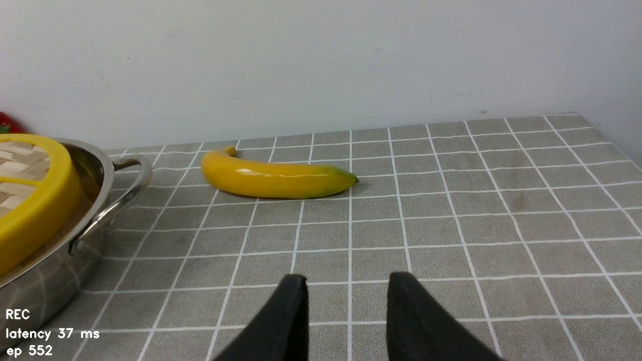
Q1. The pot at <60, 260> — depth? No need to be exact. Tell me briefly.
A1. Roughly 12 inches from the viewpoint.

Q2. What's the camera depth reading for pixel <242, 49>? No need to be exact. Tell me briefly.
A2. It's roughly 20 inches from the lens.

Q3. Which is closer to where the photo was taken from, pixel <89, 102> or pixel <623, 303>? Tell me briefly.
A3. That's pixel <623, 303>.

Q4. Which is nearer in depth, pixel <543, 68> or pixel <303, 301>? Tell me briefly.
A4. That would be pixel <303, 301>.

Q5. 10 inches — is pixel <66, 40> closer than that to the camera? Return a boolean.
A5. False

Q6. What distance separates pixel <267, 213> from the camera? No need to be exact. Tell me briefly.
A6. Around 17 inches.

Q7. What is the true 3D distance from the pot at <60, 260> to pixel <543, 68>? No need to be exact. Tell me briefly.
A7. It's about 20 inches.

